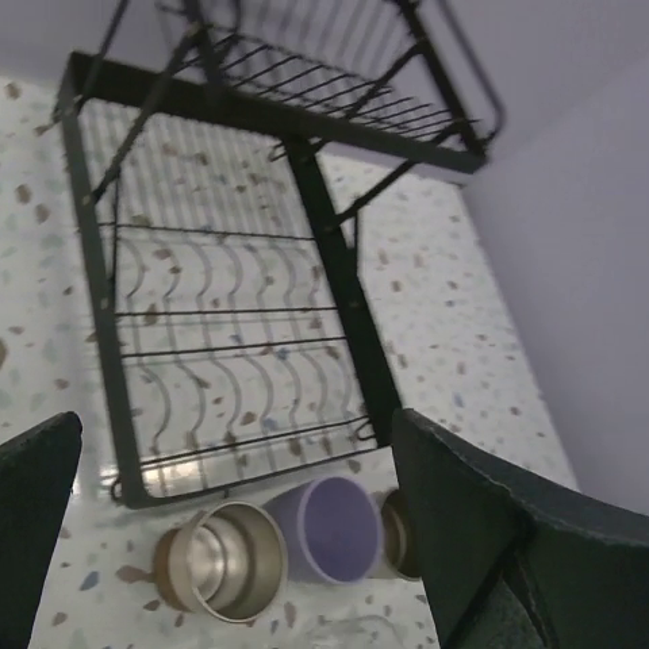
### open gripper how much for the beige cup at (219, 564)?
~0.101m

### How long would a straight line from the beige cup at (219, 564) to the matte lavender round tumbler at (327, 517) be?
~0.095m

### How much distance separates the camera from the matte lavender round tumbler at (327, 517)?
~0.435m

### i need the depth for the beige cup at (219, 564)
~0.409m

